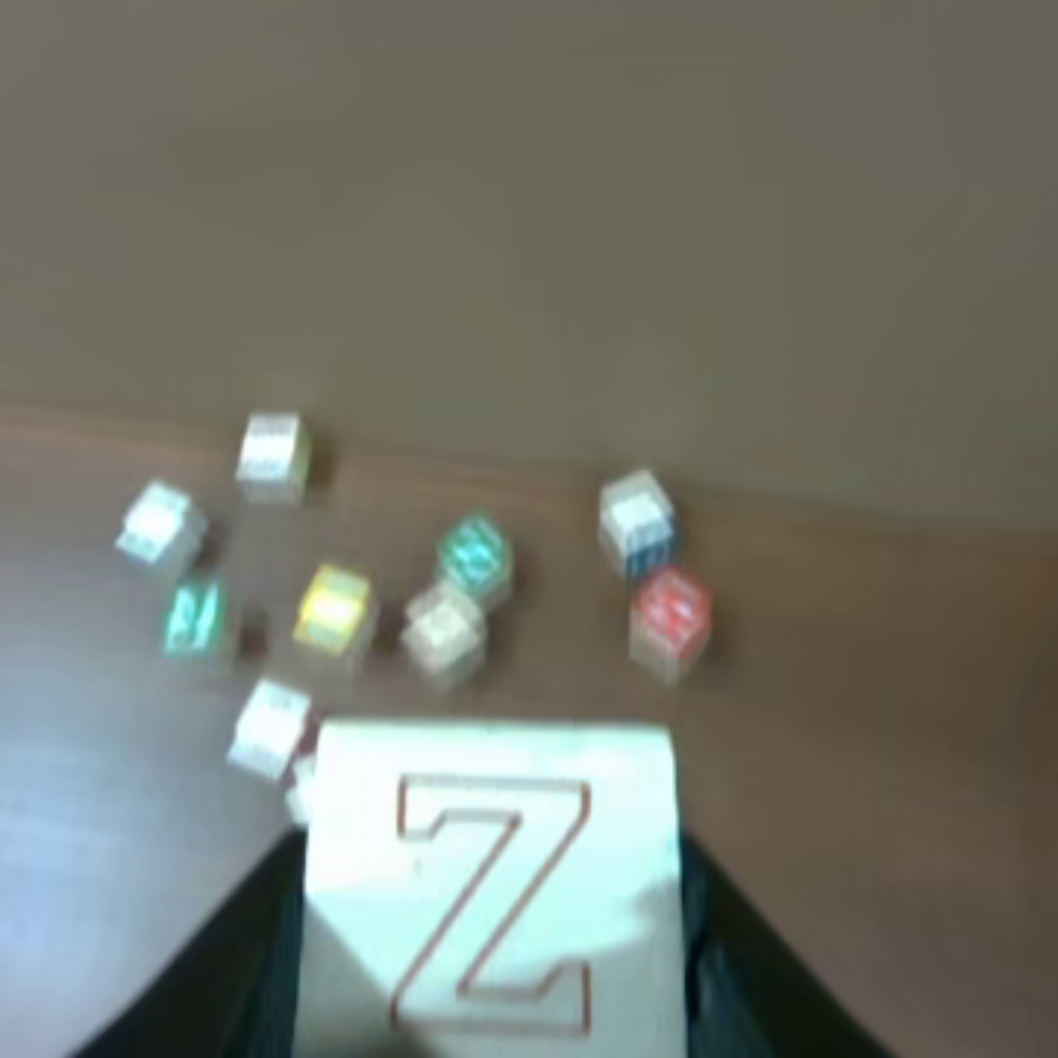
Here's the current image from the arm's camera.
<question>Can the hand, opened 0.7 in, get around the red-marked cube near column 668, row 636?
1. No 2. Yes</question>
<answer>1</answer>
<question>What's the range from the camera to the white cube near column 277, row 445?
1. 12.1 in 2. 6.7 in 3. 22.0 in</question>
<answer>3</answer>
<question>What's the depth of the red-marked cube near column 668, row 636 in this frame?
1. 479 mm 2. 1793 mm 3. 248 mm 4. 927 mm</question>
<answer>1</answer>
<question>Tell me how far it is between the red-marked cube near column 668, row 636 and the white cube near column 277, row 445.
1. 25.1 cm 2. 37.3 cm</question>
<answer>1</answer>
